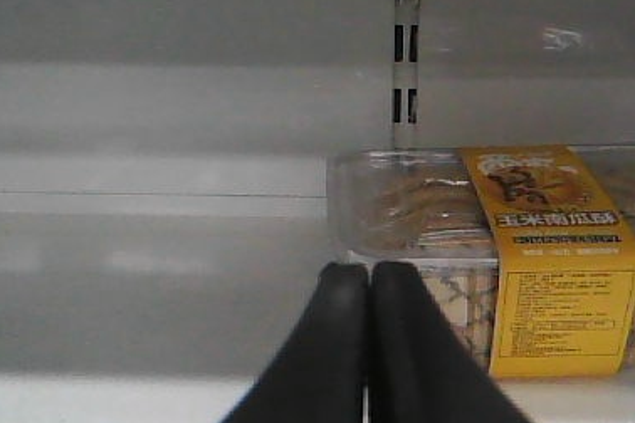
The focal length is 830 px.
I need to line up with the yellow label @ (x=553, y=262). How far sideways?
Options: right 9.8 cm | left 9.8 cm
right 9.8 cm
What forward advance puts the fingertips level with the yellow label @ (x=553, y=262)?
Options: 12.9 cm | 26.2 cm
26.2 cm
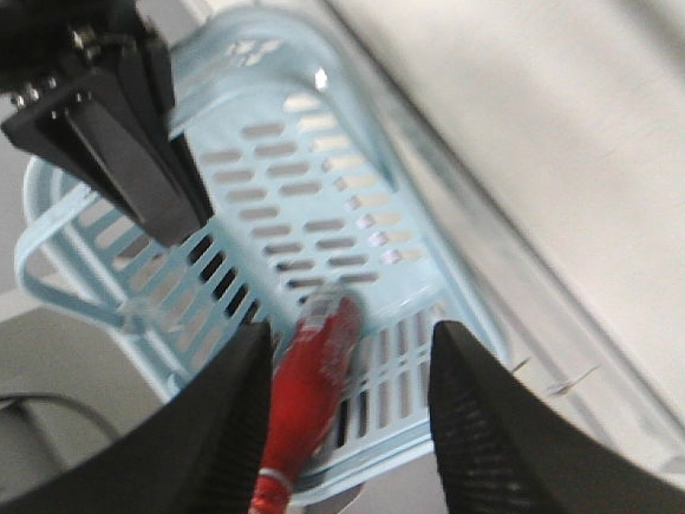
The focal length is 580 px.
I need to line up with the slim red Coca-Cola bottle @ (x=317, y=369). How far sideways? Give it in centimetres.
left 1.9 cm
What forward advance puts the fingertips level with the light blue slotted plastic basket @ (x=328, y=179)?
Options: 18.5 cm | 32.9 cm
32.9 cm
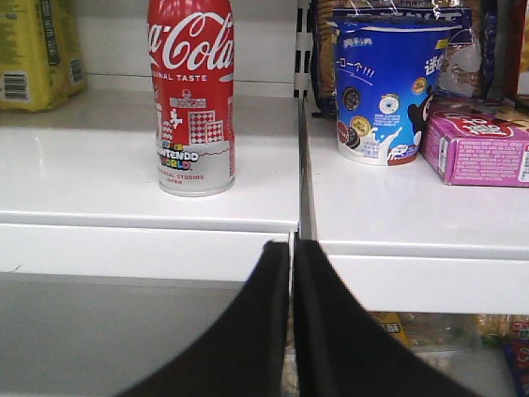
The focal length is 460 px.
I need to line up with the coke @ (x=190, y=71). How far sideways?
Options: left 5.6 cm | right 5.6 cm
left 5.6 cm
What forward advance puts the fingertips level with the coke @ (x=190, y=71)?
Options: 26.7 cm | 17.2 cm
17.2 cm
